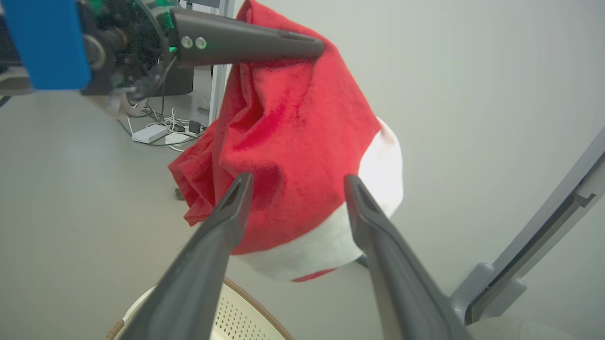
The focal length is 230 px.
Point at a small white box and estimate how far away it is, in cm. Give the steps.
Location: (156, 131)
Opposite edges: (135, 141), (165, 127)
Span in the image = √((165 − 135)² + (141 − 127)²) = 33 px
Real span ≈ 17.3 cm
Depth = focal length × real span ÷ span in the image = 230 × 17.3 ÷ 33 = 120.6 cm
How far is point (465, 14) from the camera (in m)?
0.466
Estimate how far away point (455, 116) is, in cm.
53.0
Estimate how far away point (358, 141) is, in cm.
13.8
